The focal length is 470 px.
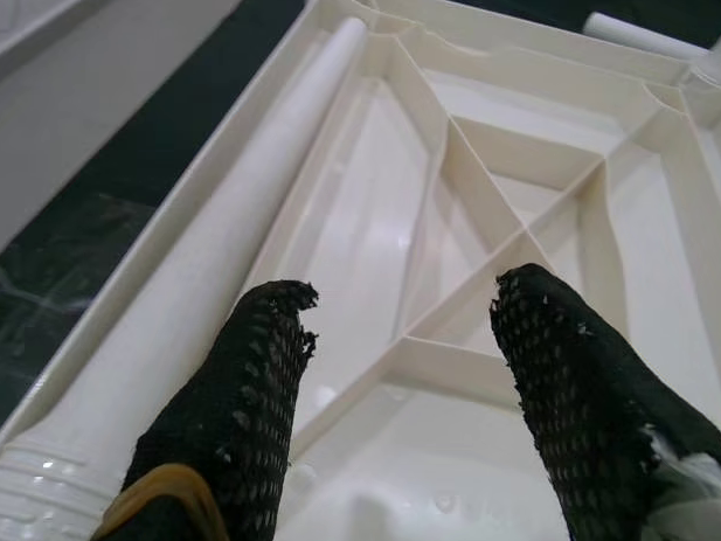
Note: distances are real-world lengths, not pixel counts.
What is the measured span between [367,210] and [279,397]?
0.159m

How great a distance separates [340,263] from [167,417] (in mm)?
148

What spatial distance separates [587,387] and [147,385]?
0.127 m

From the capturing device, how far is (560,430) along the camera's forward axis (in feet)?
0.239

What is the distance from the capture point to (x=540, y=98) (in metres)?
0.291

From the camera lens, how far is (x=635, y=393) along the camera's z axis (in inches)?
2.40

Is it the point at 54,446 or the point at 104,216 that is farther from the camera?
the point at 104,216

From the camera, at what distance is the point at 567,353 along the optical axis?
0.073m

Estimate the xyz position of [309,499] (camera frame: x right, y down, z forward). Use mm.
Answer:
(-17, 74, 151)

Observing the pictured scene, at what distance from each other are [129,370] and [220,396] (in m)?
0.100

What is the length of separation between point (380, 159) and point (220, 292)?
11.7 cm

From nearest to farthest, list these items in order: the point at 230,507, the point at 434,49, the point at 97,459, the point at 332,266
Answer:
1. the point at 230,507
2. the point at 97,459
3. the point at 332,266
4. the point at 434,49

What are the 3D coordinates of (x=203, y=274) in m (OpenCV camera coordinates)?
(-0.057, 0.001, 0.169)

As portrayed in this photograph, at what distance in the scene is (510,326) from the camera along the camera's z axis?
0.297 ft

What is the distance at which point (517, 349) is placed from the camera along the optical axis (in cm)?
8.8

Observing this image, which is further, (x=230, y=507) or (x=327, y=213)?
(x=327, y=213)

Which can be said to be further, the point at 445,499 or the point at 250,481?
the point at 445,499

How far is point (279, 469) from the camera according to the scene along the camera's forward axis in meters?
0.072

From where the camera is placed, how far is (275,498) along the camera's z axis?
0.070 m

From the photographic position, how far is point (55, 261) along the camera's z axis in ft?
0.691

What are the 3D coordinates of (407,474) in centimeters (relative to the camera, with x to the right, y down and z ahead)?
(1.5, 6.9, 16.0)

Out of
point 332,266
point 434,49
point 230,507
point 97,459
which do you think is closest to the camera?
point 230,507

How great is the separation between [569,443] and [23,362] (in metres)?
0.195
